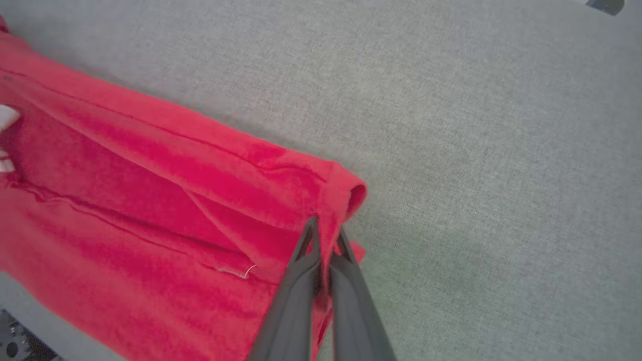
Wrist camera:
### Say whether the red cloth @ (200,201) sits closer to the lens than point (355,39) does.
Yes

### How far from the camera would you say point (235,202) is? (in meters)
Approx. 0.158m

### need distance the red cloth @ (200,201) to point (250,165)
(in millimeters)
Approx. 44mm

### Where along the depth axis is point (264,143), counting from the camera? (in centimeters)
Approx. 16.2cm

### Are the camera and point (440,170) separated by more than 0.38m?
No

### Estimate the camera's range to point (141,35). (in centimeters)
Approx. 21.4cm

